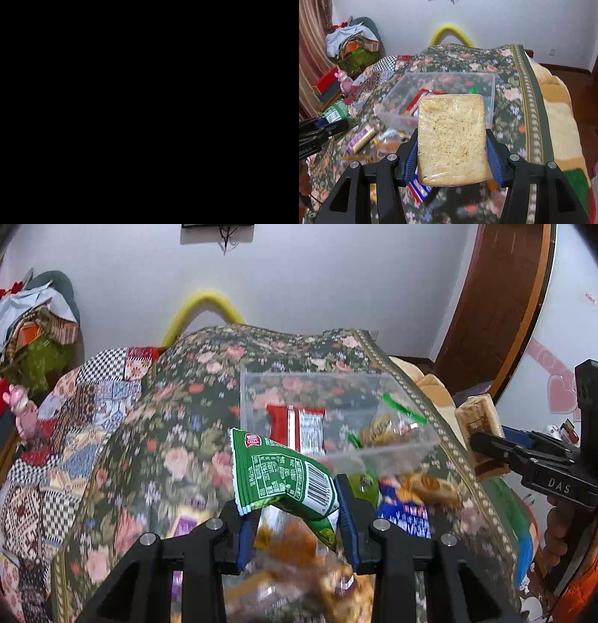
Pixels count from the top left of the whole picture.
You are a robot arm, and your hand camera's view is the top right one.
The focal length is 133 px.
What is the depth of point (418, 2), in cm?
110.0
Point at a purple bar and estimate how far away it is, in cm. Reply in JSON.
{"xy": [362, 139], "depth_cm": 29.0}
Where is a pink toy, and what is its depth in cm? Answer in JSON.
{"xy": [344, 84], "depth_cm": 79.4}
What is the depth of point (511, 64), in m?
0.469
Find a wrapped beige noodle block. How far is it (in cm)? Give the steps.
Pixel: (452, 140)
Endpoints: (417, 142), (486, 136)
Size in the image = √((486 - 417)² + (142 - 136)²) = 69 px
Actual size ≈ 5.3 cm
Distance from the camera = focal length × actual size / size in the image = 133 × 5.3 / 69 = 10.2 cm
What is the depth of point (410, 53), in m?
1.545
